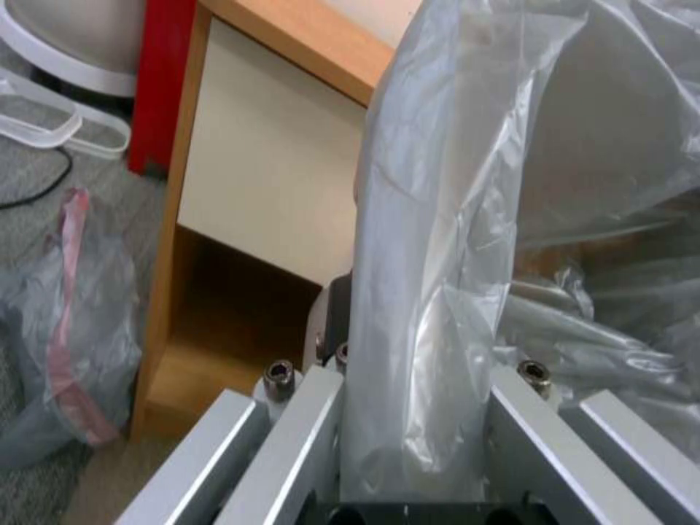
Tell me the distance between the spot at (227,191) and the spot at (103,241). Measure in inches. Leave out the unit. Answer: 9.7
From the camera, how far is the spot at (247,332) (inches)? Leave out the unit. Answer: 22.6
So is the spot at (292,154) further from the camera than 6 inches, would you say? Yes or no? Answer: yes
Can you estimate how far the spot at (135,409) is from the spot at (211,79) (inches)? Leave out the unit. Answer: 13.0
Given 20 inches, is the spot at (227,191) nearer the camera than that? Yes or no? Answer: yes
